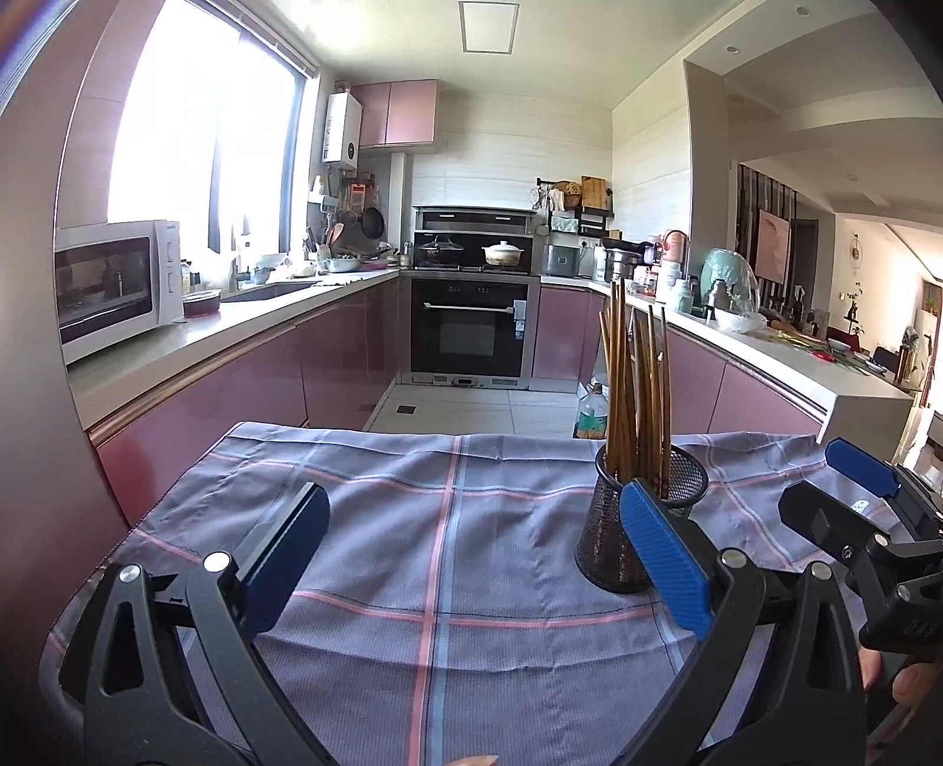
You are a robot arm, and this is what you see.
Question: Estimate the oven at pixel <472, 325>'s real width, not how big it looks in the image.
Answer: 0.84m

